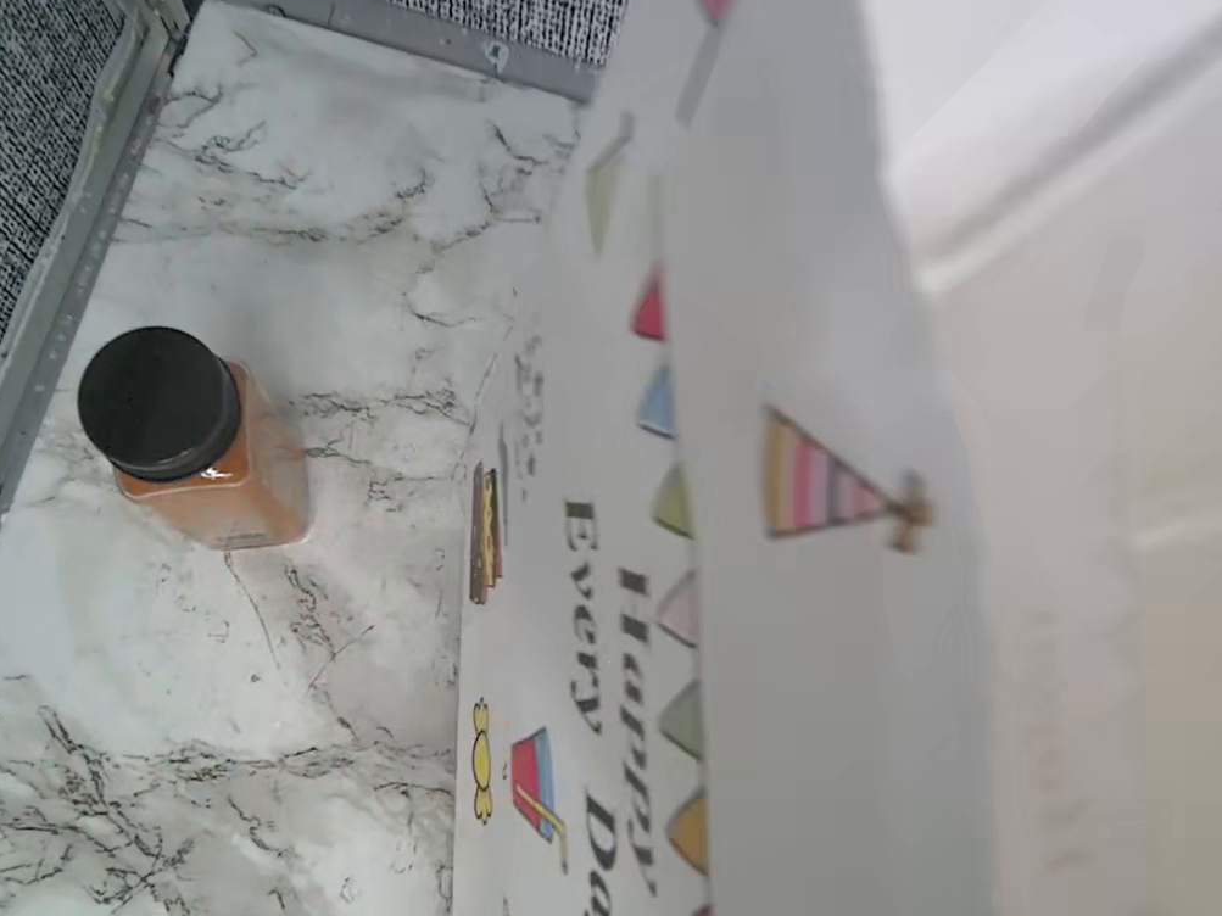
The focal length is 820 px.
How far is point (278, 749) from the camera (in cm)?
32.4
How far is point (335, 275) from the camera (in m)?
0.370
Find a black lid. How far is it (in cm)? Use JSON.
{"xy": [160, 412], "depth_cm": 24.3}
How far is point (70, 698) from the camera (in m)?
0.321
